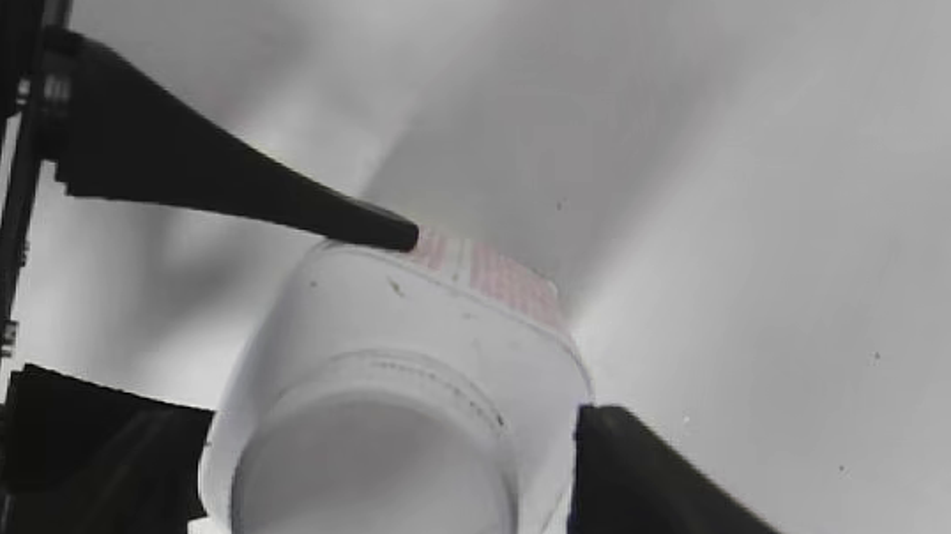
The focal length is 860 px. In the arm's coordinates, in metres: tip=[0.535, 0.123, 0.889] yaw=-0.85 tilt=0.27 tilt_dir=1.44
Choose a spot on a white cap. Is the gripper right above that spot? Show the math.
White cap: at (375, 517)
Going straight down, the gripper lands at: (381, 474)
Offset right in the picture ≈ 0.000 m
Offset up in the picture ≈ -0.004 m
Picture right, in the arm's axes = (cos(yaw), sin(yaw)) = (cos(-0.85), sin(-0.85)) = (0.660, -0.751)
Picture up, in the arm's axes = (-sin(yaw), cos(yaw)) = (0.751, 0.660)
Move = offset right × picture right + offset up × picture up = 0.000 × (0.660, -0.751) + (-0.004) × (0.751, 0.660) = (-0.003, -0.003) m
Target = tip + move = (0.535, 0.123) + (-0.003, -0.003) = (0.532, 0.120) m
Length of the move = √((-0.003)² + (-0.003)²) = 0.004 m
Lined up (within 0.02 m)? 0.004 < 0.02, so yes
